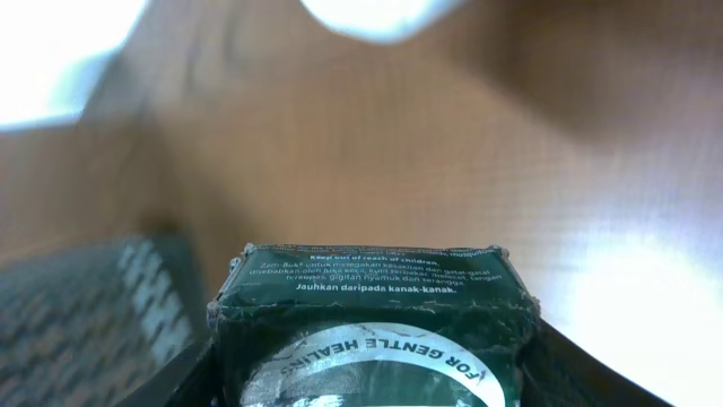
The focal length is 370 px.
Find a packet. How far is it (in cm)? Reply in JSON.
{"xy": [353, 326], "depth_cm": 6.6}
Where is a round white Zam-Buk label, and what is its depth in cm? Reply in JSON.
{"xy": [373, 340], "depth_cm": 6.6}
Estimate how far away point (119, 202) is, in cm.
63.0
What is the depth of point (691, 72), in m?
0.12
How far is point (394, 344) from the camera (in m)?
0.07
